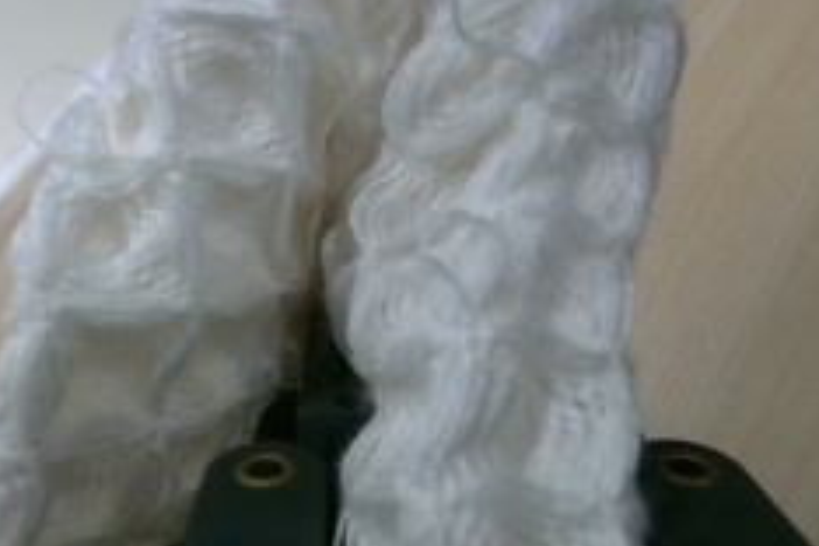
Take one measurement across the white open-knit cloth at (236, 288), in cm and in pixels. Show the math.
True span ≈ 6.3 cm
Edge pixels: (17, 285), (633, 295)
Span in the image = √((633 − 17)² + (295 − 285)²) = 616 px
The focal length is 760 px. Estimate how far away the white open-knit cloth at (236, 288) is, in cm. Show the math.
Distance from the camera = focal length × true span ÷ span in the image = 760 × 6.3 ÷ 616 = 7.8 cm
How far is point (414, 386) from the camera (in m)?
0.07
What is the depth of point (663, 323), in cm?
20.4
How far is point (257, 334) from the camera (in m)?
0.09
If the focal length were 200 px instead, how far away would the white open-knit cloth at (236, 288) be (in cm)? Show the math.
Distance from the camera = focal length × true span ÷ span in the image = 200 × 6.3 ÷ 616 = 2.0 cm
